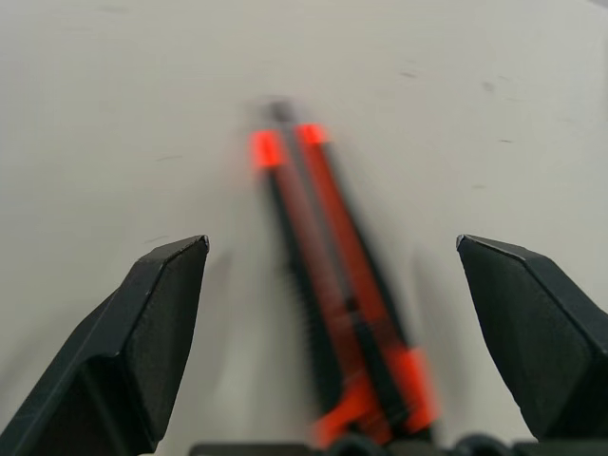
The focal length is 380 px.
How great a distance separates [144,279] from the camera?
2.78 inches

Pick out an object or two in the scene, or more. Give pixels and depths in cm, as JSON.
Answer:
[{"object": "knife", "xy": [342, 314], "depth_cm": 12.4}]

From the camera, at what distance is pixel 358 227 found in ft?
0.490

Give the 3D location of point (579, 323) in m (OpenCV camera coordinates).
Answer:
(0.045, 0.016, 0.061)

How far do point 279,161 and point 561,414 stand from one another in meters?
0.120

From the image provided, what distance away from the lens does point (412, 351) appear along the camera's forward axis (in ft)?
0.415

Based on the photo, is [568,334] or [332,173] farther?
[332,173]

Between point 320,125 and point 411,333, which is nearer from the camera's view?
point 411,333

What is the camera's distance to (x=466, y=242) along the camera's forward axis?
101 millimetres

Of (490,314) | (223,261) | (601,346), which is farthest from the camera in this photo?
(223,261)

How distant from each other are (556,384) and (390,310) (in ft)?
0.213

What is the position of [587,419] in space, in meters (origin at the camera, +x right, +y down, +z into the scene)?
(0.047, 0.031, 0.061)

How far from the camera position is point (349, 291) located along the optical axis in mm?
127

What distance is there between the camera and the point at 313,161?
0.152 meters

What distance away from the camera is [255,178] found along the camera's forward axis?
15.4 centimetres

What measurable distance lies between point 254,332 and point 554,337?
8.7cm

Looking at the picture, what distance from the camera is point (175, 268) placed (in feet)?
0.260
